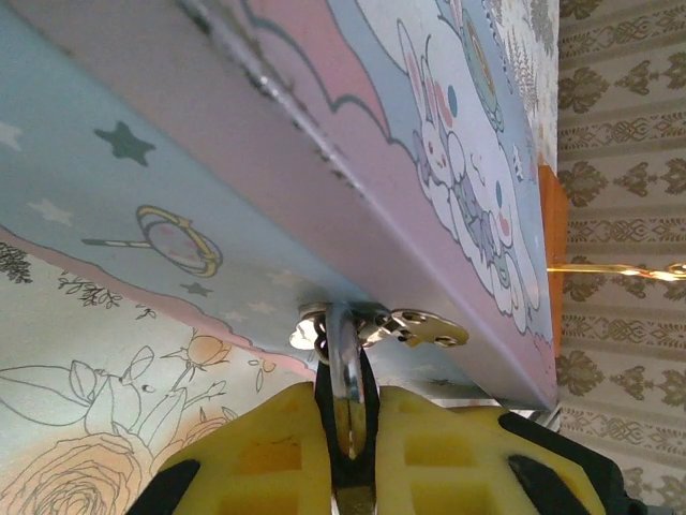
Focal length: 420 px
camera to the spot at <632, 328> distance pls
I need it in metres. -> 0.577 metres
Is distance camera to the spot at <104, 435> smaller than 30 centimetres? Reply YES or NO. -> YES
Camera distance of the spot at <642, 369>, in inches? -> 22.4 inches
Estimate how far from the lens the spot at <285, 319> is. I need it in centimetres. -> 9.4 centimetres
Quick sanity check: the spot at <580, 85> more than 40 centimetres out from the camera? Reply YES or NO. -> YES
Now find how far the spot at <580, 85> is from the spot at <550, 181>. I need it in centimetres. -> 24.6 centimetres
